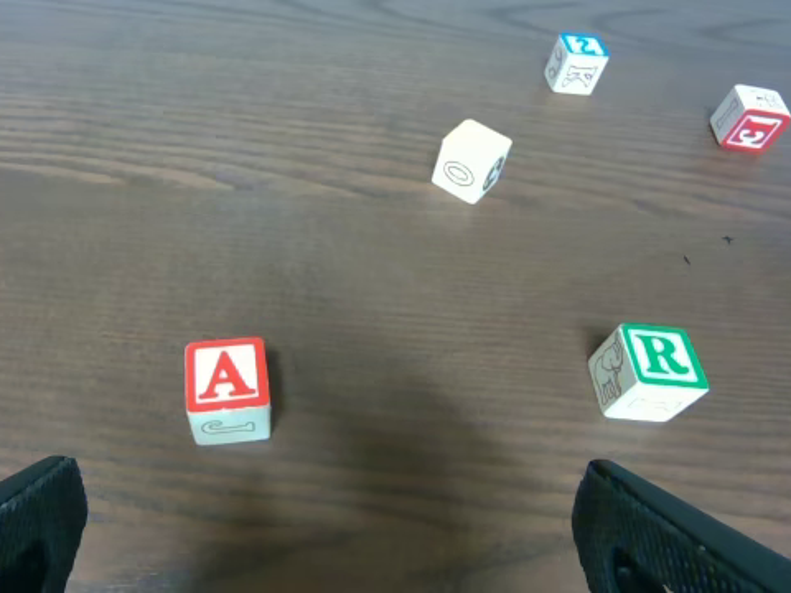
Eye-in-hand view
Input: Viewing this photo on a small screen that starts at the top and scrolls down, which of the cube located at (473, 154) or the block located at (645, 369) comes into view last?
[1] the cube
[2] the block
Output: [2] the block
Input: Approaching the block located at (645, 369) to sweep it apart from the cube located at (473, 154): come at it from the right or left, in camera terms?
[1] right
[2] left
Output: [2] left
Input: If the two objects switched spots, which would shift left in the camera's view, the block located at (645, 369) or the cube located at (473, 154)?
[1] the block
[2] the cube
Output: [1] the block
